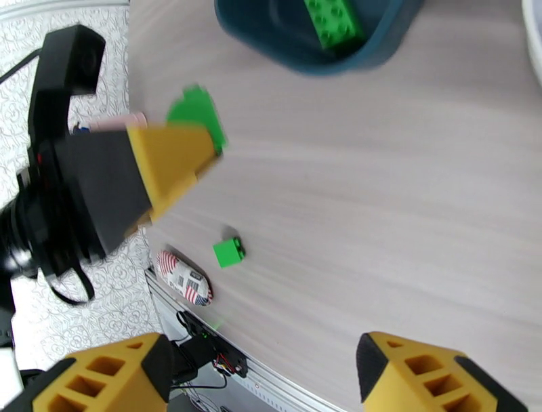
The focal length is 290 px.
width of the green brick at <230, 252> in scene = 3.5 centimeters.
